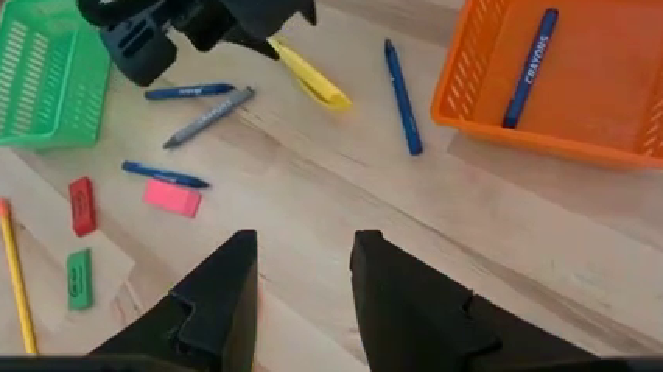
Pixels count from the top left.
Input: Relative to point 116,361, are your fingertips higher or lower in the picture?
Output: higher
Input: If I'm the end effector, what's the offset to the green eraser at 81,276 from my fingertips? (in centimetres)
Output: 16.1 left, 17.8 down and 26.2 forward
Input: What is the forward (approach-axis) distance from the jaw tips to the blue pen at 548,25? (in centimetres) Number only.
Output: 22.2
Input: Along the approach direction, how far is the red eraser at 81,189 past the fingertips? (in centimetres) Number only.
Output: 31.3
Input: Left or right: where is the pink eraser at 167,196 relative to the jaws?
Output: left
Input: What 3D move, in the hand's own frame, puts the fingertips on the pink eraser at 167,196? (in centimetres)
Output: 8.7 left, 11.0 down and 27.3 forward
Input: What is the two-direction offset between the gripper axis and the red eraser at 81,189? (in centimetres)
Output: 17.1 left and 12.1 down
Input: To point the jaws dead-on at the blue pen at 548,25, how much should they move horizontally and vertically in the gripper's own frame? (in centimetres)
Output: 16.4 right and 2.8 up
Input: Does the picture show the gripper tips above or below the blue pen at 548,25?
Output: below
